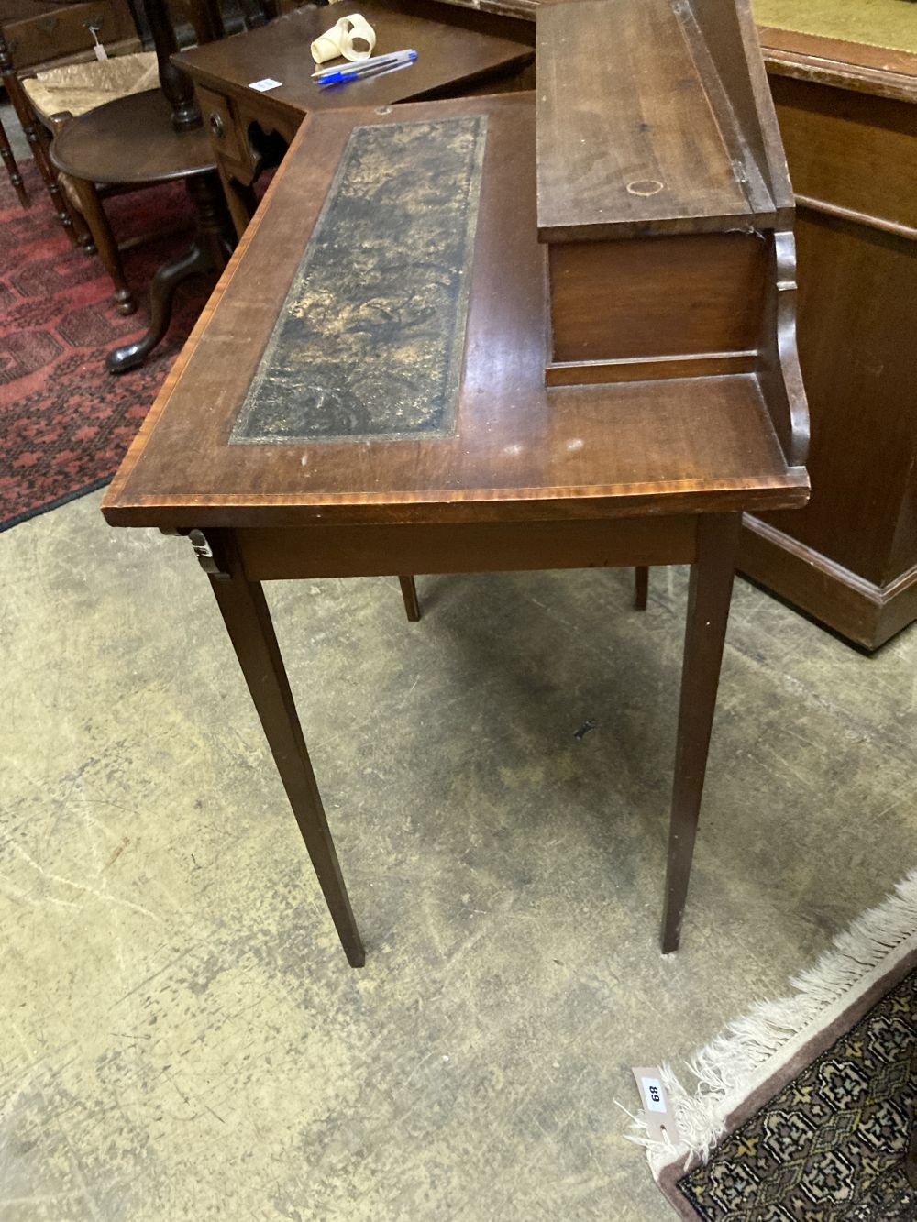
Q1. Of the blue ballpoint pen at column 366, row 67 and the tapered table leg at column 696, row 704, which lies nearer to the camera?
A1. The tapered table leg

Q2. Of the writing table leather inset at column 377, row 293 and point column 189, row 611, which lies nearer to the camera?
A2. The writing table leather inset at column 377, row 293

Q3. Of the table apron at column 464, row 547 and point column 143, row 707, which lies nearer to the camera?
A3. The table apron at column 464, row 547

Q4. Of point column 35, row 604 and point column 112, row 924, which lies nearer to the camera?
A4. Point column 112, row 924

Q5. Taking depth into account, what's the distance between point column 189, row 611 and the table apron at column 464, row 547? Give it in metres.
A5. Roughly 1.07 m

